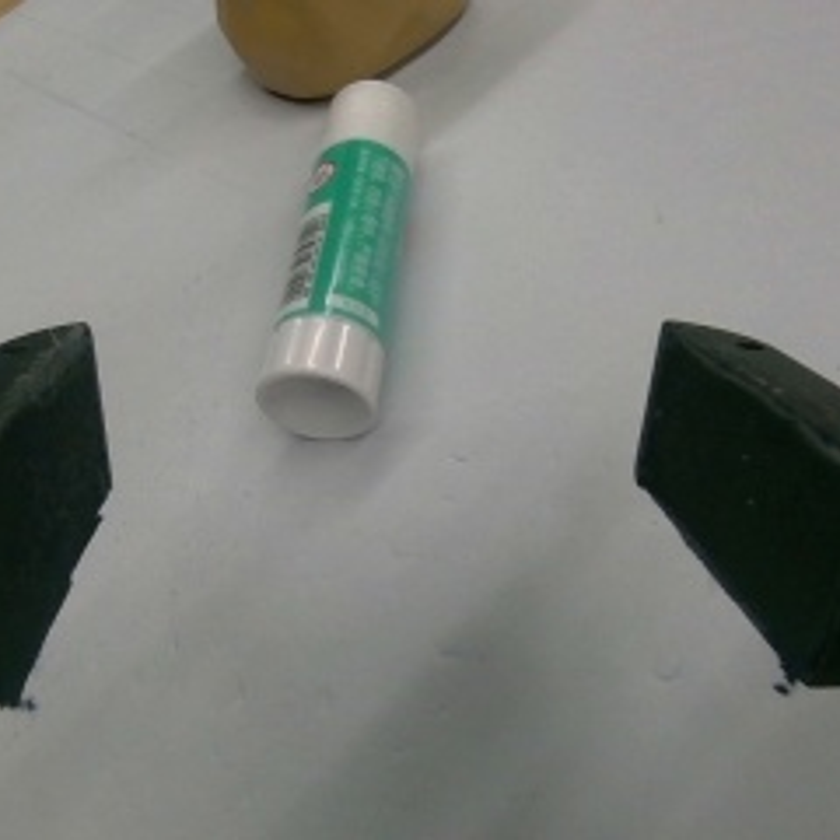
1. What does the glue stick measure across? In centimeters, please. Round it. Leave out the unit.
2
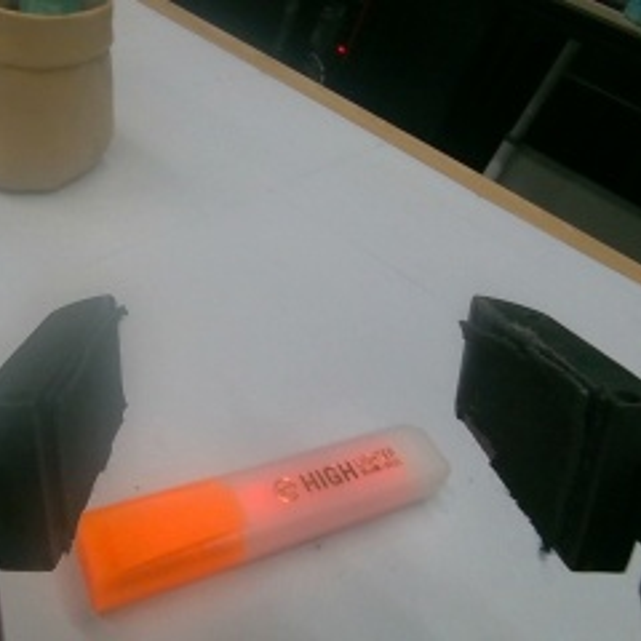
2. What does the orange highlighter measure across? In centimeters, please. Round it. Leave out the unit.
2
